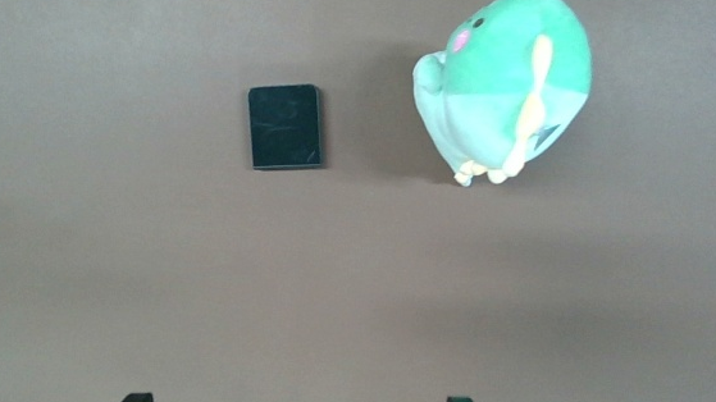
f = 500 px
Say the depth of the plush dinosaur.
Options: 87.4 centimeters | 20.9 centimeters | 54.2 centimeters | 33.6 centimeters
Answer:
33.6 centimeters
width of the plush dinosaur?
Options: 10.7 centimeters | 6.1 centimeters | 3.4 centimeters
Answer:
10.7 centimeters
